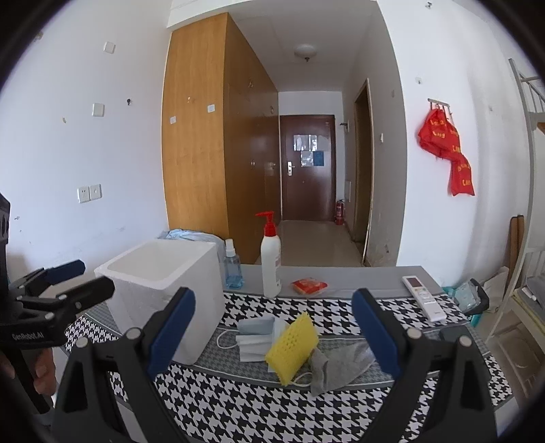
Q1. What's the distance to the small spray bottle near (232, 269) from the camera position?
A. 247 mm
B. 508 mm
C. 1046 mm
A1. B

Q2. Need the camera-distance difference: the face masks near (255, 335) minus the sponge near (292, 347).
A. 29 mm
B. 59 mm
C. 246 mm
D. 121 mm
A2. B

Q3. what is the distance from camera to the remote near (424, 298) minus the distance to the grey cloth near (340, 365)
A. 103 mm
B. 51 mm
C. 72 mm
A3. A

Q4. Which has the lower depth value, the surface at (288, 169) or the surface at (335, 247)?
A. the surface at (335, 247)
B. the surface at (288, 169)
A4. A

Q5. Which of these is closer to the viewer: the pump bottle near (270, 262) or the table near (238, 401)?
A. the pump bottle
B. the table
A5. B

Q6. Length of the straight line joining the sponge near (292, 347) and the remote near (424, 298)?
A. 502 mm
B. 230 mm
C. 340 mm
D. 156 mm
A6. C

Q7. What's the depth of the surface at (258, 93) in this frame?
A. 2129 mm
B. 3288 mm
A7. A

